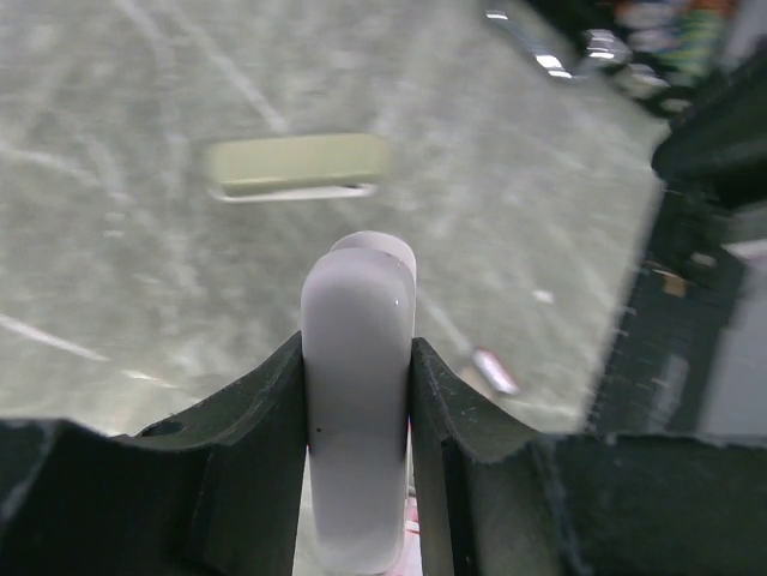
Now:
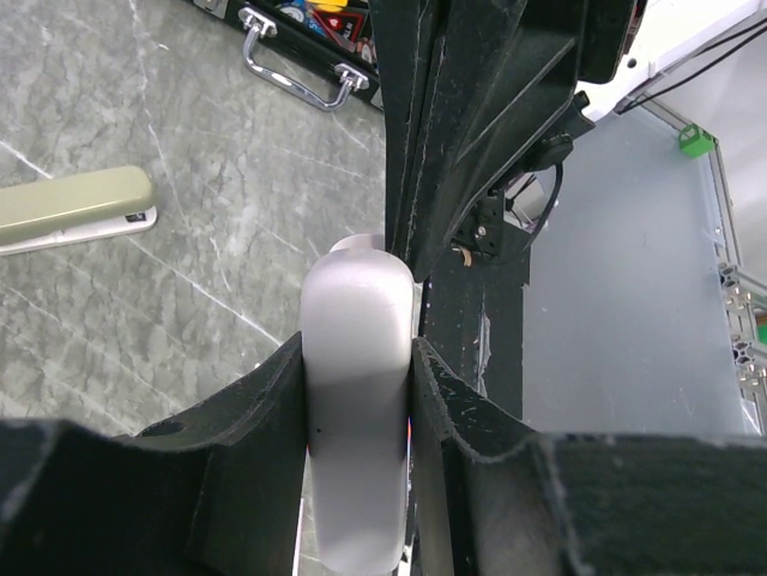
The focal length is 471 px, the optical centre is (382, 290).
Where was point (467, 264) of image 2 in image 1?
[671, 292]
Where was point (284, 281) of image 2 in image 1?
[479, 276]
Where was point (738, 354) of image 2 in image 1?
out of view
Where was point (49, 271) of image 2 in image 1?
[268, 227]
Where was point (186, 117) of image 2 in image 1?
[416, 71]
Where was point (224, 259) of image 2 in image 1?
[427, 242]
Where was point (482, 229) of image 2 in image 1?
[697, 256]
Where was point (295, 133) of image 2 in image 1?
[524, 107]
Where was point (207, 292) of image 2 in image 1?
hidden
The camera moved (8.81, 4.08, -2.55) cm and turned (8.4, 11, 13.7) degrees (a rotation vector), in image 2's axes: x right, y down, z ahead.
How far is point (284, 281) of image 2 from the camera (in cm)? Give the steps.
Match in image 1: (479, 276)
Lens distortion: small
With the camera's turn undone = (479, 276) rotated by (-8.4, -11, -13.7) degrees = (390, 333)
Parallax in x = 390 - 284 = 106 px
Pixels from centre = 390 - 382 = 8 px
Depth = (focal length × move right - pixels from centre × move ahead) / parallax = (471 × 8.81 - 8 × (-2.55)) / 106 = (4149.51 - (-20.4)) / 106 = 4169.91 / 106 = 39.3 cm
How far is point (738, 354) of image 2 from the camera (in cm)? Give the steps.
Match in image 1: out of view, so can't triangulate
Depth by eye ≈ 65.3 cm
